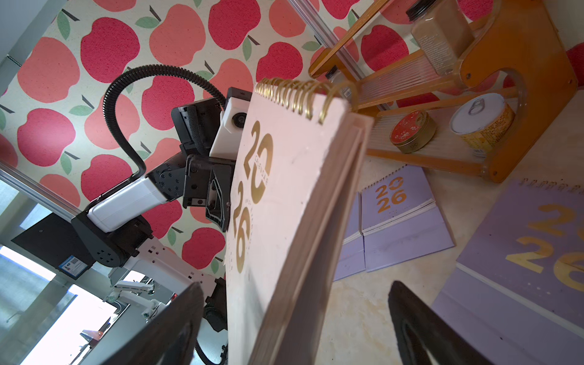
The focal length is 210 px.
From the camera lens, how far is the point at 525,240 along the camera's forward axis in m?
0.243

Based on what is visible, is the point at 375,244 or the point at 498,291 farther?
the point at 375,244

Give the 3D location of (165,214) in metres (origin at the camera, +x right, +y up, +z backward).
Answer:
(-0.487, -0.116, -0.802)

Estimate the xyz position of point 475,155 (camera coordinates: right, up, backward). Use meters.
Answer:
(0.324, 0.045, -0.360)

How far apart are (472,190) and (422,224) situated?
0.089 metres

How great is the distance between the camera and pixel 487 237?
0.895 feet

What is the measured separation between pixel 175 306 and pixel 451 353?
0.312 feet

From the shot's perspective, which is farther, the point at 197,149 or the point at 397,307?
the point at 197,149

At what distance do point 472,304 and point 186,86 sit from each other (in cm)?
85.3

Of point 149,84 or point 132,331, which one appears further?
point 132,331

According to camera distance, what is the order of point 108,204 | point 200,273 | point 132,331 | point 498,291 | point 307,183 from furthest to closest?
1. point 132,331
2. point 200,273
3. point 108,204
4. point 498,291
5. point 307,183

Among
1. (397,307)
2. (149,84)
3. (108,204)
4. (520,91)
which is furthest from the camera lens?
(149,84)

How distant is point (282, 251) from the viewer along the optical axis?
2.83 inches

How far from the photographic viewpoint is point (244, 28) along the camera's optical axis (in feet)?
2.248

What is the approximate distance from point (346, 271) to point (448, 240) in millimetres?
193

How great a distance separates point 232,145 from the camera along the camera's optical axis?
0.228m

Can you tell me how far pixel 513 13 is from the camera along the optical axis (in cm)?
25.7

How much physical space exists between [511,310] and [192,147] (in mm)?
423

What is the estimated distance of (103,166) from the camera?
0.723 meters

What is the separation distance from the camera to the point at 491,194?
1.004 ft

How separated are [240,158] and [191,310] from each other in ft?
0.395

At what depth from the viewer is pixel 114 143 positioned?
2.324 ft

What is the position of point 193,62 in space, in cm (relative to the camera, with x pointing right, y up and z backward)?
(-33.1, 37.7, -68.5)
